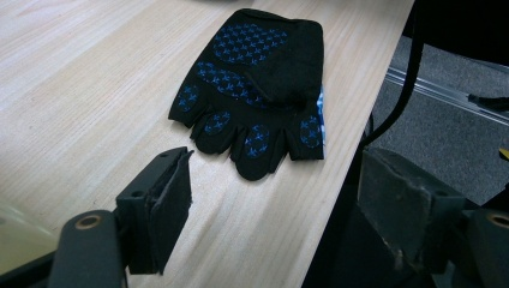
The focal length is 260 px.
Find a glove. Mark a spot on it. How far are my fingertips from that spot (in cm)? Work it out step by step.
Where the fingertips would meet: pixel (276, 161), depth ≈ 11.4 cm
Glove: pixel (246, 99), depth ≈ 15.9 cm
Ahead = object depth - fingertip depth = 15.9 - 11.4 = 4.5 cm
Right of the fingertips ≈ -1.4 cm
Down from the fingertips ≈ -3.5 cm
Total distance = sqrt(ahead^2 + right^2 + down^2) = sqrt(4.5^2 + (-1.4)^2 + (-3.5)^2) = 5.9 cm
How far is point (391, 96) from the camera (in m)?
1.123
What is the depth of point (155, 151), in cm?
14.4
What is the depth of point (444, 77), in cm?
120.9
